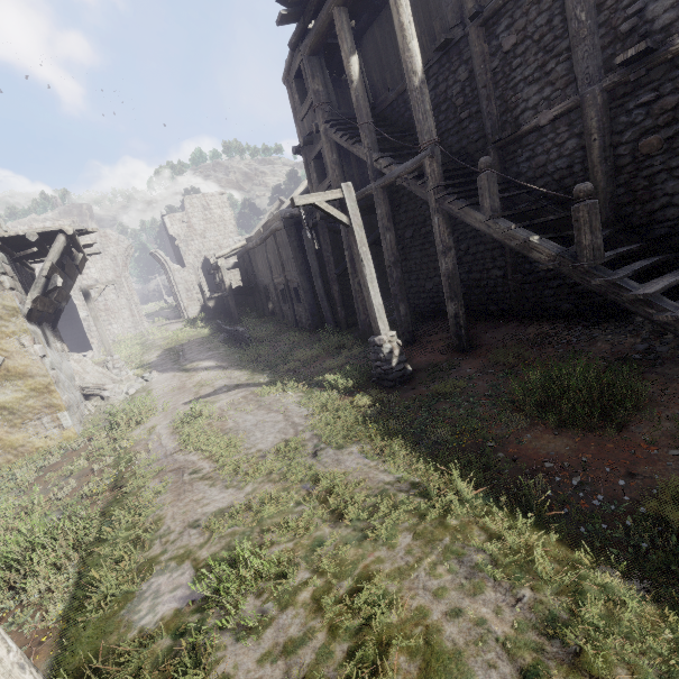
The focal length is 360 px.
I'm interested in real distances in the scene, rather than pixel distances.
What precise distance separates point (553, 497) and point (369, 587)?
2361 mm

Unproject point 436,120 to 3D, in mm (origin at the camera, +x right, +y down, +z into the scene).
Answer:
(2927, -6613, 11005)

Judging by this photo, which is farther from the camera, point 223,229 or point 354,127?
point 223,229

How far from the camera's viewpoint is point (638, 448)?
451 centimetres

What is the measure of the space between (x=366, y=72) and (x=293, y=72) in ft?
8.78

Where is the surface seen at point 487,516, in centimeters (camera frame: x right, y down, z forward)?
(167, 200, 399)

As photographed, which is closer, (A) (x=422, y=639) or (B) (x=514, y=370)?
(A) (x=422, y=639)

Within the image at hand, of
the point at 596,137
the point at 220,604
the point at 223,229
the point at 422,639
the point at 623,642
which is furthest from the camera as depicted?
the point at 223,229

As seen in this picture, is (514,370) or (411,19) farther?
(411,19)

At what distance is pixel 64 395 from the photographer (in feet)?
37.4

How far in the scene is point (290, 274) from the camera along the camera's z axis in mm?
18793

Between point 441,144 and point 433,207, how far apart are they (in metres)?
3.40

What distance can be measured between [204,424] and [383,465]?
5676 millimetres

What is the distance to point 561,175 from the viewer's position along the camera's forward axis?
8354 mm

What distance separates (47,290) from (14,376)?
2.69 meters

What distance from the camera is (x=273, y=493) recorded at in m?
5.21

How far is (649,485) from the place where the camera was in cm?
391

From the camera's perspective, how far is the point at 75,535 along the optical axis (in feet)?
19.4

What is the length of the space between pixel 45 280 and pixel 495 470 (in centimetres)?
1333

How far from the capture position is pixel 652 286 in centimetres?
591

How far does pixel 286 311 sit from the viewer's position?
2132cm

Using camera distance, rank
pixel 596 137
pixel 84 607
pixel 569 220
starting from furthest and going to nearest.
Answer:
pixel 569 220
pixel 596 137
pixel 84 607

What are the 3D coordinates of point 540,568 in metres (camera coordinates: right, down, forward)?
(1.78, 2.03, 3.13)
